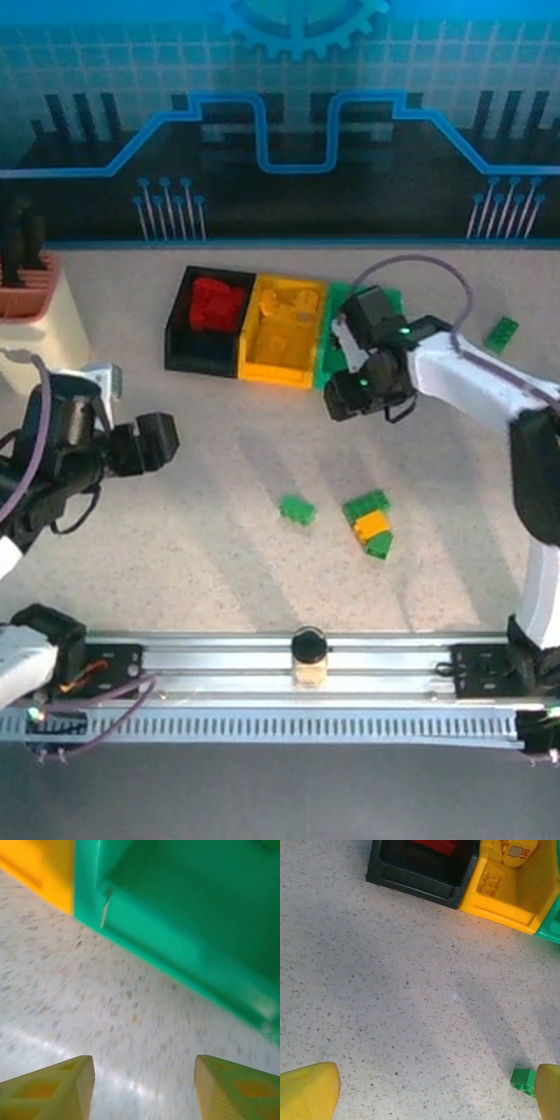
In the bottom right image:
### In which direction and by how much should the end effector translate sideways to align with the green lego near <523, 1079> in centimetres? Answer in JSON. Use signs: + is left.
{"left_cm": -10.4}

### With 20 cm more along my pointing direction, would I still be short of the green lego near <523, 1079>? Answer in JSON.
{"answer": false}

